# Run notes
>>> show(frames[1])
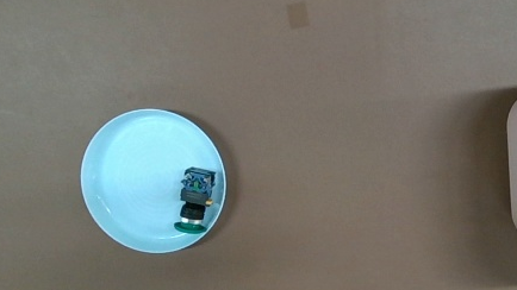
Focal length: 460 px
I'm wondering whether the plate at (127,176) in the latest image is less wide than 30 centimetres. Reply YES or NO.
YES
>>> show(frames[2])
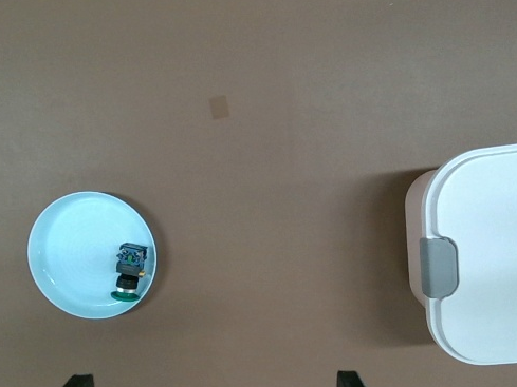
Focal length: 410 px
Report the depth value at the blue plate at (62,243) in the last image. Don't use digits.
Fifty-nine centimetres
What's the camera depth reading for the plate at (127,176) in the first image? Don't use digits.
Fifty-nine centimetres
